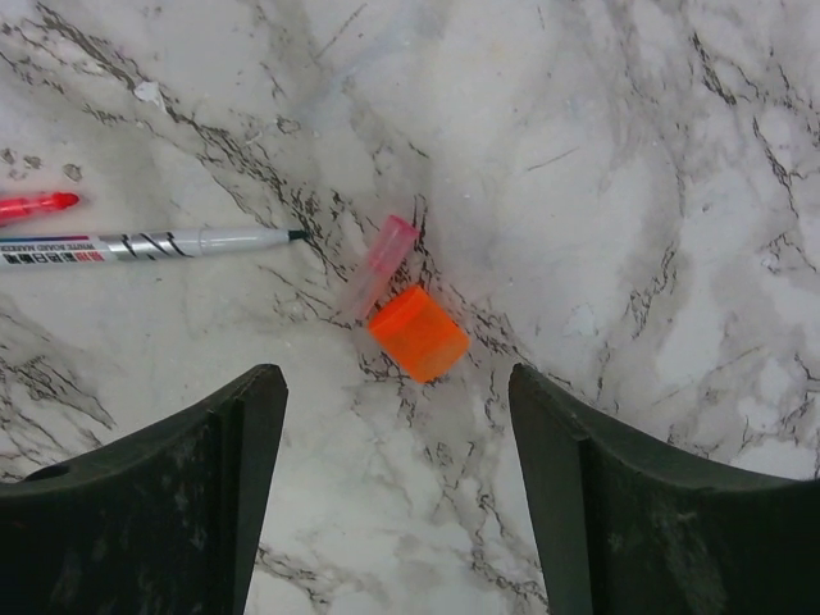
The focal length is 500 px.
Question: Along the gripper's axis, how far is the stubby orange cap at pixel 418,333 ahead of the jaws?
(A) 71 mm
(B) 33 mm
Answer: B

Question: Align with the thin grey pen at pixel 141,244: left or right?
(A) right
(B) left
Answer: B

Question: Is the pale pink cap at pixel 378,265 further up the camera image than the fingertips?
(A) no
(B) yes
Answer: B

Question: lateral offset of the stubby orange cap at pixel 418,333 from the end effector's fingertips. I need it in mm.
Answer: 8 mm right

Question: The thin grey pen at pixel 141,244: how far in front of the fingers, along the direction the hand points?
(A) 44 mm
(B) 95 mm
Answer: A

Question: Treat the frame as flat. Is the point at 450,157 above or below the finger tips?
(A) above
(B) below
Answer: A

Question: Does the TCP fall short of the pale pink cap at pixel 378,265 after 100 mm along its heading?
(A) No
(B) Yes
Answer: A

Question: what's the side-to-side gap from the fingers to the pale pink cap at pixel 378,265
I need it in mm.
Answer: 7 mm left

